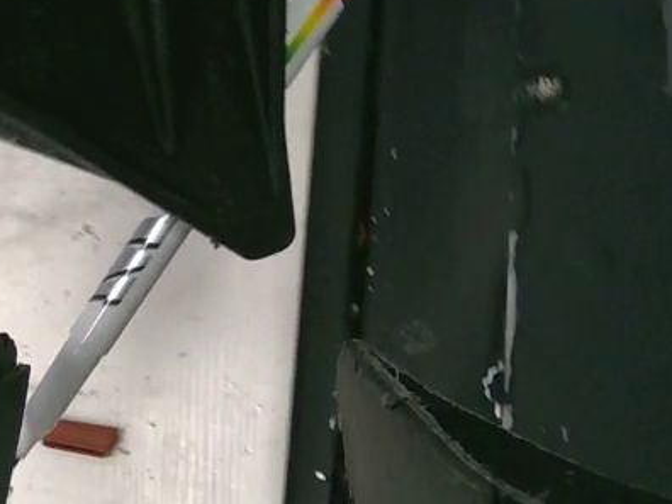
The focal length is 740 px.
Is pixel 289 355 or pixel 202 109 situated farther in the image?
pixel 289 355

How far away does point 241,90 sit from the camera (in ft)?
0.452

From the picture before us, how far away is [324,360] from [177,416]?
72 millimetres

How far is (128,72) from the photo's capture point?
4.89 inches

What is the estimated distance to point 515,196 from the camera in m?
0.350

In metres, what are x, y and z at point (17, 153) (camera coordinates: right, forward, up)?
(-0.164, 0.358, 0.051)

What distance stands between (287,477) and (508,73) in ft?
0.696

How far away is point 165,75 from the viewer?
12.7 centimetres

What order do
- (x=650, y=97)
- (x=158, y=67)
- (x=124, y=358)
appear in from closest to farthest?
(x=158, y=67)
(x=124, y=358)
(x=650, y=97)

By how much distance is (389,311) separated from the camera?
13.38 inches

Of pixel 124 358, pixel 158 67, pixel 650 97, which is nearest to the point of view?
pixel 158 67

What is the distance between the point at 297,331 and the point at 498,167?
118 mm

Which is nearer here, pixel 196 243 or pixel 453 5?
pixel 196 243

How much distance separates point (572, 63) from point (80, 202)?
242 mm

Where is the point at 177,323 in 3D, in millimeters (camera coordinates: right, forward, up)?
(-75, 337, -33)

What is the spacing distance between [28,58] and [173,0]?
0.027 metres

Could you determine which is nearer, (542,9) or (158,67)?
(158,67)

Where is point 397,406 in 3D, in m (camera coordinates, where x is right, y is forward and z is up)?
(0.008, 0.106, -0.022)

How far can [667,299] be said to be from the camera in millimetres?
339

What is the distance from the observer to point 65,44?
11.6cm

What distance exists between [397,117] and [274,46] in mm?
232

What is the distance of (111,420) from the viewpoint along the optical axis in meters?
0.326

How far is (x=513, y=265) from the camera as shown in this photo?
1.123 feet
